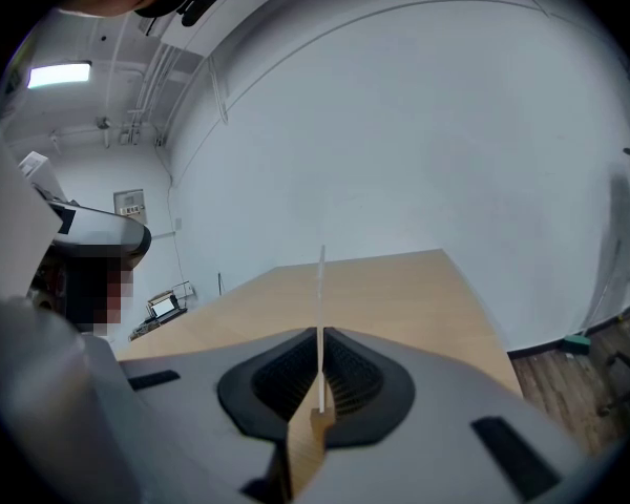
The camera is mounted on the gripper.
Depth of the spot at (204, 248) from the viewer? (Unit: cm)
The spot at (204, 248) sits about 159.4 cm away.

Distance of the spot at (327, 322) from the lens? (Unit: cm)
Somewhere near 36.4 cm.

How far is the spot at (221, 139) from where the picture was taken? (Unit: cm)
Its depth is about 105.7 cm.

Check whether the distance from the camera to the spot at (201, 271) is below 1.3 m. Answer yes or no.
no

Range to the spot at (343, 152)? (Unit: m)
It's about 0.678 m away.

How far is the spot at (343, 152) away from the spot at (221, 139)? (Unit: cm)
approx 110.9 cm

